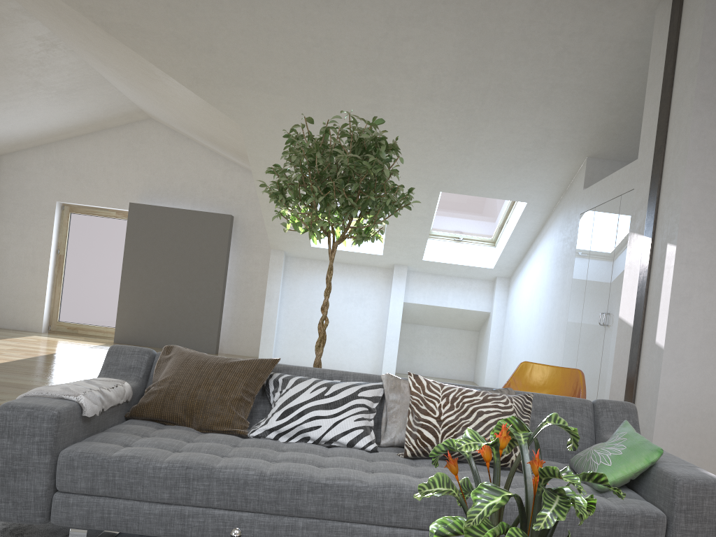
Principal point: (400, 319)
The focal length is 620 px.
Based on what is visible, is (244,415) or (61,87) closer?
(244,415)

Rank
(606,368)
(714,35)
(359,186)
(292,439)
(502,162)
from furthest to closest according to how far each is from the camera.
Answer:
(502,162), (606,368), (714,35), (359,186), (292,439)

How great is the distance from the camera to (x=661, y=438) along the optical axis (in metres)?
4.00

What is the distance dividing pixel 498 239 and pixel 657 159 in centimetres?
459

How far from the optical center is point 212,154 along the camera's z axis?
1018 cm

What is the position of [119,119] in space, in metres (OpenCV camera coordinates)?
(-4.47, -3.18, 9.87)

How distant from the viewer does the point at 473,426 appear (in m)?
2.51

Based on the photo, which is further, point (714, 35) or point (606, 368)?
point (606, 368)

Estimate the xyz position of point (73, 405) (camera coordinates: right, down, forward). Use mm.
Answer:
(-1155, 301, 2190)

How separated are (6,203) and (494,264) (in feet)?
25.9

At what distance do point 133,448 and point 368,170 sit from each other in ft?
5.36

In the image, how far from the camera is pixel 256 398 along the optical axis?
9.27 ft

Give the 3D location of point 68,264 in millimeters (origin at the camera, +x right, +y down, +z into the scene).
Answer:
(-5519, -920, 10314)

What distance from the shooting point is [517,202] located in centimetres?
797

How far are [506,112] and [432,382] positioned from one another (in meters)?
4.13

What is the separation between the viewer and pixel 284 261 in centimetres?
941

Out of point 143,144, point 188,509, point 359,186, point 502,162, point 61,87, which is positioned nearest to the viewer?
point 188,509

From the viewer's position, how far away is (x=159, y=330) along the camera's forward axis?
9877 mm

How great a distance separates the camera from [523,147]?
6468mm

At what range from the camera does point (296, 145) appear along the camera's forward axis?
307cm

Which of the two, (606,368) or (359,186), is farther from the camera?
(606,368)

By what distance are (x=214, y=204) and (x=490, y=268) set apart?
15.2 ft

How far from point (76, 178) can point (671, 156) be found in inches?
366
